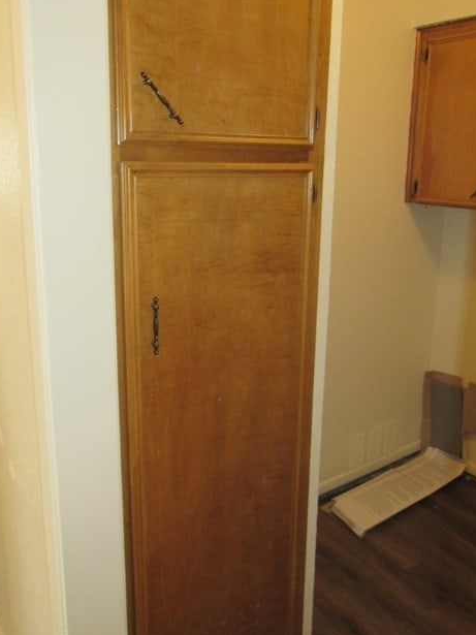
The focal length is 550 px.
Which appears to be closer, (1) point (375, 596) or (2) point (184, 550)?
(2) point (184, 550)

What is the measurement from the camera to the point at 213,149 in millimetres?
1063

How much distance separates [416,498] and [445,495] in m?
0.18

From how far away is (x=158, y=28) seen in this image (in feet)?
3.05

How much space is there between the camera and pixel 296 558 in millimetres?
1487

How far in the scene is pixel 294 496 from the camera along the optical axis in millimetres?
1434

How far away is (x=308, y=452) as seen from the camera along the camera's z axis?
1441 mm

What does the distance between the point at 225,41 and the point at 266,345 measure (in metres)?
0.64

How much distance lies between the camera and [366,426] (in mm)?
2925

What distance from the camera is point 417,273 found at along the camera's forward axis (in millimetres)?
2905

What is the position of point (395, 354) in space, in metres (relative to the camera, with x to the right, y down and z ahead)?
(0.85, 0.20, 2.95)

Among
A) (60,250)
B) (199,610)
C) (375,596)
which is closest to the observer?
(60,250)

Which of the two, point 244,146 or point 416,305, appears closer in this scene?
point 244,146

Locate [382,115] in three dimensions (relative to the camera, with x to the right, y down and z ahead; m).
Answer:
(0.68, -0.95, 2.53)

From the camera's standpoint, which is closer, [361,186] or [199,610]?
[199,610]

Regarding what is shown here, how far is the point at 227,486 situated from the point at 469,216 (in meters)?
2.15

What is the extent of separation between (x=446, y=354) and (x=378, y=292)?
24.7 inches

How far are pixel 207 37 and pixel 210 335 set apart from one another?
579 millimetres

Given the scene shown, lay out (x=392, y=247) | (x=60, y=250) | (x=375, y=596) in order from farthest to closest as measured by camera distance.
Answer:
(x=392, y=247)
(x=375, y=596)
(x=60, y=250)

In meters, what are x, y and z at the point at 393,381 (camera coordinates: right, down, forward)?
(0.84, 0.34, 2.98)

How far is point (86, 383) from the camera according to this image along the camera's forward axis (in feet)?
3.30

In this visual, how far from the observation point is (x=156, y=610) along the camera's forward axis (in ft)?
4.09

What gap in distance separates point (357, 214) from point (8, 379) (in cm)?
183
